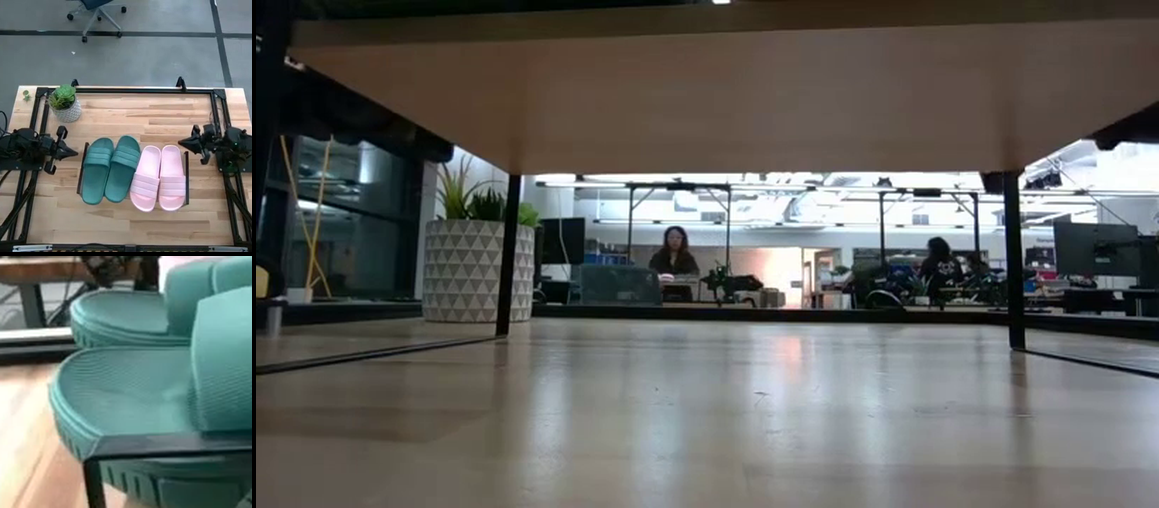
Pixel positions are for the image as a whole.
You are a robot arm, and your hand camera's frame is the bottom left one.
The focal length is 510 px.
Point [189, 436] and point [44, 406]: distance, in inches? 18.5 inches
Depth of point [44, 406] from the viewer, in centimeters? 62.3 centimeters
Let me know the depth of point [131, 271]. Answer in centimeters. 57.4 centimeters
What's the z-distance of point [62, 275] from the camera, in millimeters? 1766 millimeters
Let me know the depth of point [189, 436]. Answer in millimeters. 165 millimeters
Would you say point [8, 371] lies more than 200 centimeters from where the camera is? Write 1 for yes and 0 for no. 0
